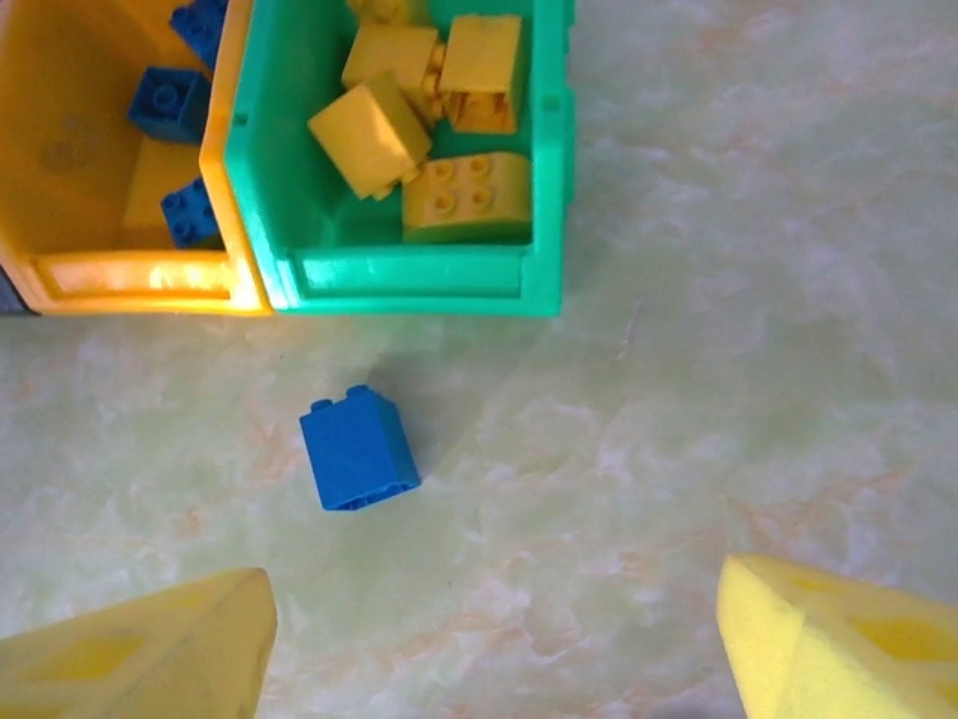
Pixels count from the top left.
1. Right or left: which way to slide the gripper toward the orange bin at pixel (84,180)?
left
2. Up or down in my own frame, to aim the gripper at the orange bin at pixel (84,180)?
Go up.
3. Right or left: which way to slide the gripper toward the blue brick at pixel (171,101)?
left
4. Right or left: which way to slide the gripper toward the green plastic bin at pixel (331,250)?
left
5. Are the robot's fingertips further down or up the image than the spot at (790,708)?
In the image, the robot's fingertips appear further up.
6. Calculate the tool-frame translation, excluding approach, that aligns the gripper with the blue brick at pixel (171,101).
Shift 0.163 m left and 0.069 m up.
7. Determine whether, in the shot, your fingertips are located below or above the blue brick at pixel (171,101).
The fingertips appear below the blue brick at pixel (171,101) in the shot.
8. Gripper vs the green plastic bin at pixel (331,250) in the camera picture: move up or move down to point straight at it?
Should be up.
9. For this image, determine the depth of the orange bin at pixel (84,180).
Its depth is about 0.280 m.
